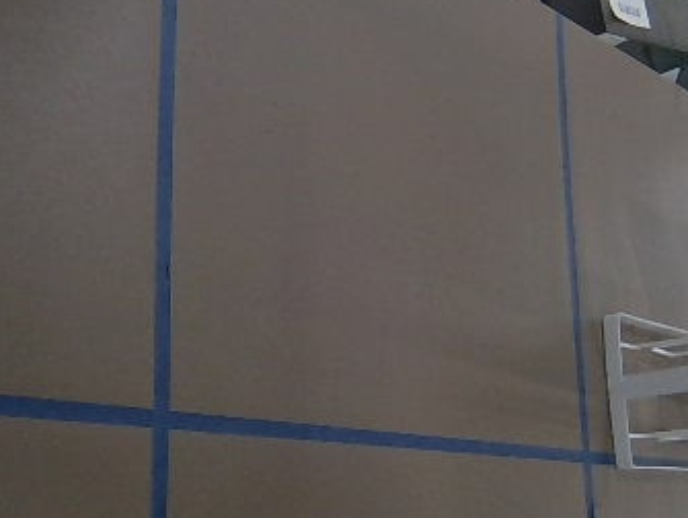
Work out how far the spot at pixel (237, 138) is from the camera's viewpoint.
The camera is 58.2 centimetres from the spot at pixel (237, 138).
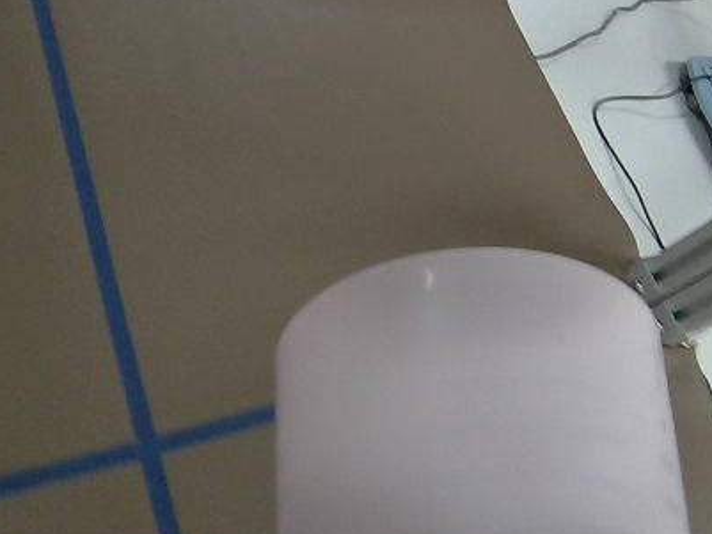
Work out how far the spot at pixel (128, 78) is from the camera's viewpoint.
The camera is 51.9 centimetres from the spot at pixel (128, 78).
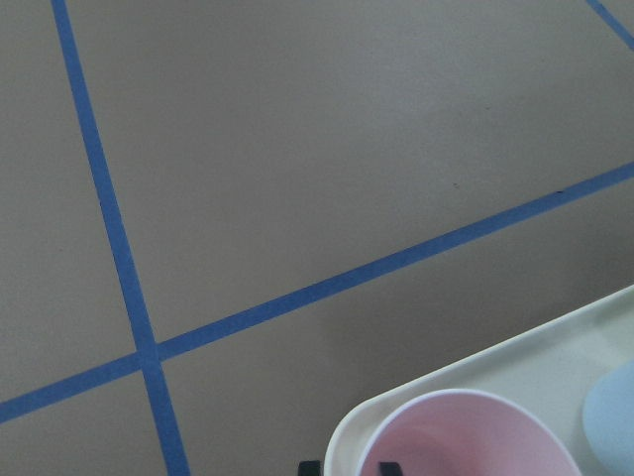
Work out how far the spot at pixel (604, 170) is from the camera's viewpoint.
The camera is 30.3 centimetres from the spot at pixel (604, 170).
